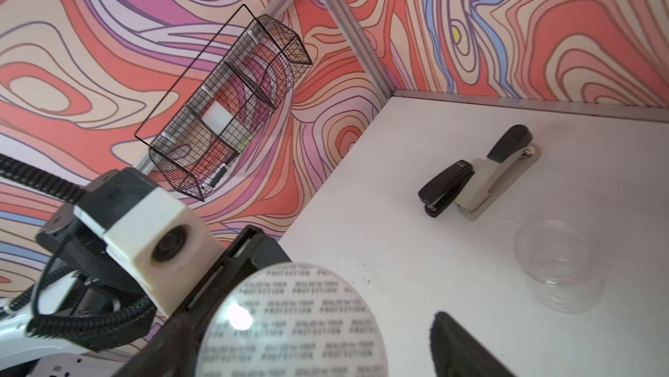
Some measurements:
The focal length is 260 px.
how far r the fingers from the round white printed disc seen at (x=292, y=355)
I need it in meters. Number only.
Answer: 0.023
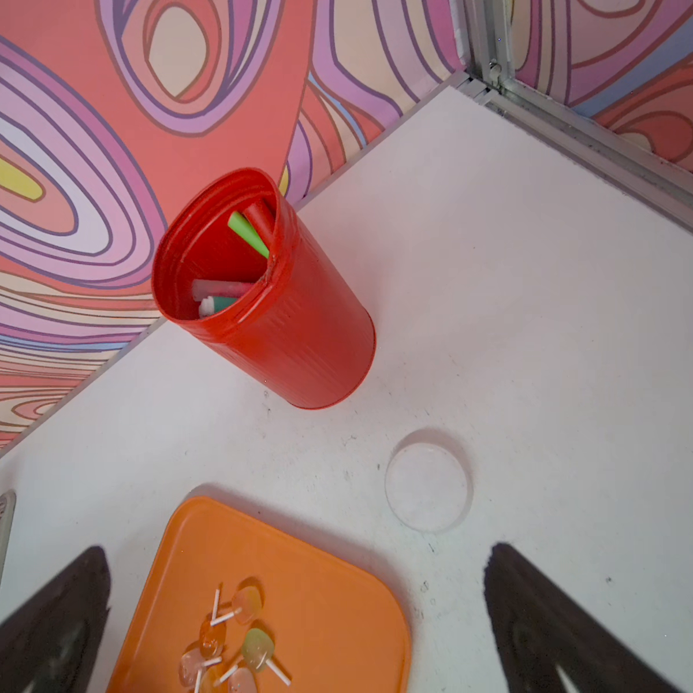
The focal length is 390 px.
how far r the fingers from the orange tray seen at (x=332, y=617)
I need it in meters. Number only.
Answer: 0.208
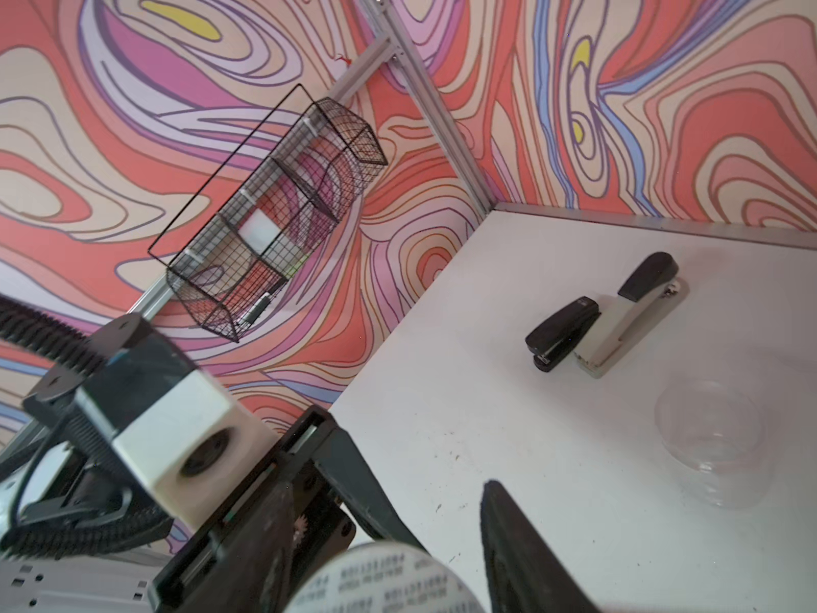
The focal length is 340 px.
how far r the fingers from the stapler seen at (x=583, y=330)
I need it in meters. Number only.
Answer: 0.430
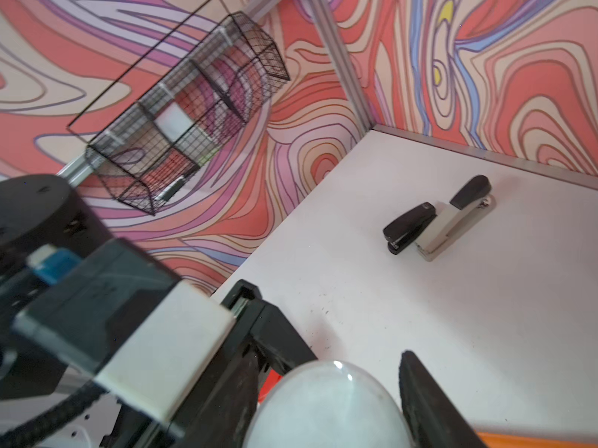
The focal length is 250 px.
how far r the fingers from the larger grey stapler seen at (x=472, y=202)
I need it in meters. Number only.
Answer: 0.389
